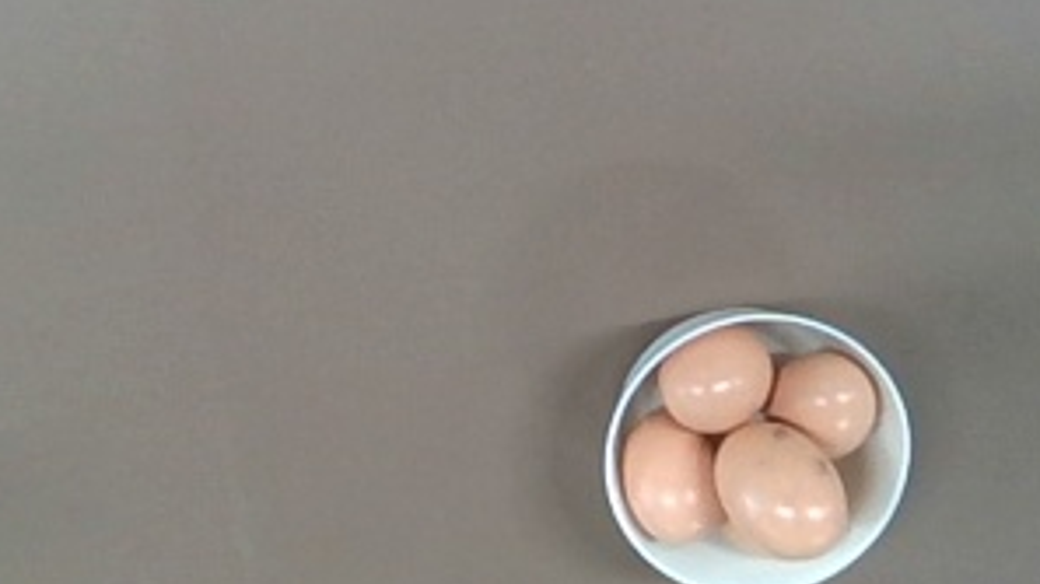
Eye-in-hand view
What's the actual width across the orange-brown egg at (824, 393)? Give it in cm. -> 4.0 centimetres.
I'd like the distance from the camera to the orange-brown egg at (824, 393). Give it in cm. -> 51.8 centimetres.
